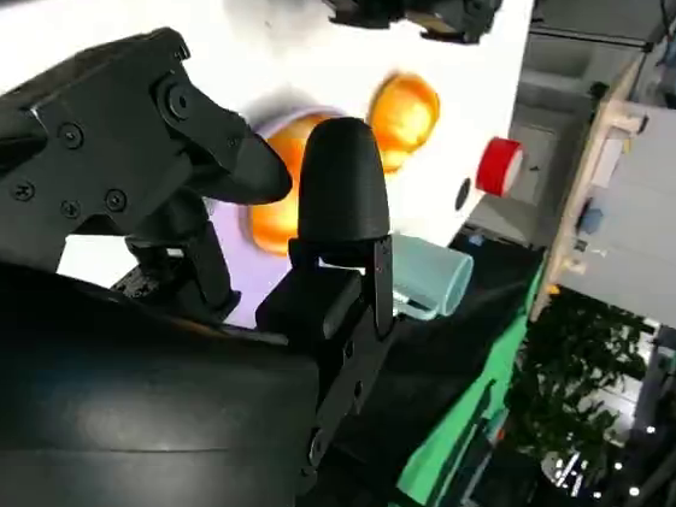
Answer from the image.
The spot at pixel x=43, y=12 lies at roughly 18.7cm from the camera.
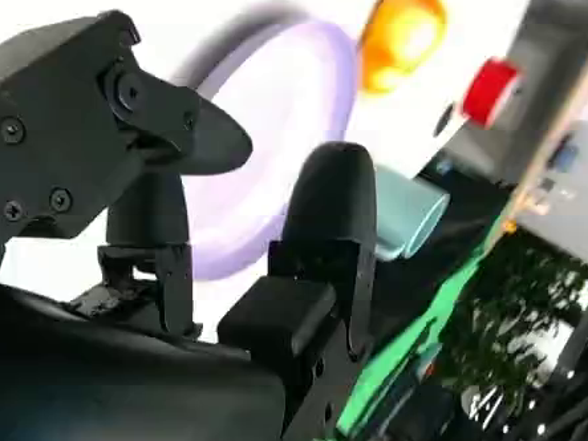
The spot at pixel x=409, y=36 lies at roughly 42.1cm from the camera.
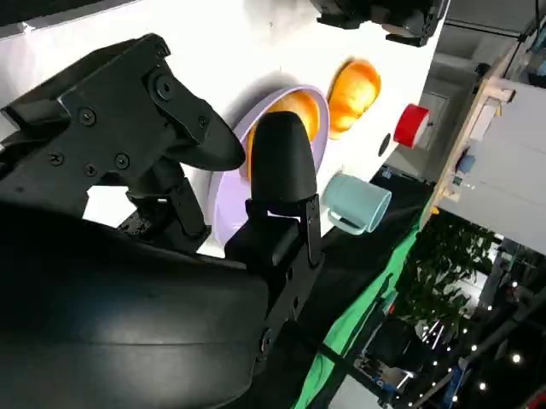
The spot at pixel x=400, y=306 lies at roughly 400.8cm from the camera.
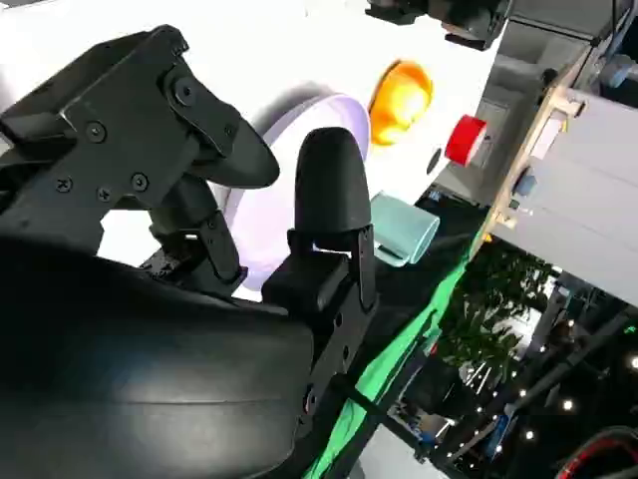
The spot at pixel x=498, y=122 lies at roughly 202.5cm from the camera.
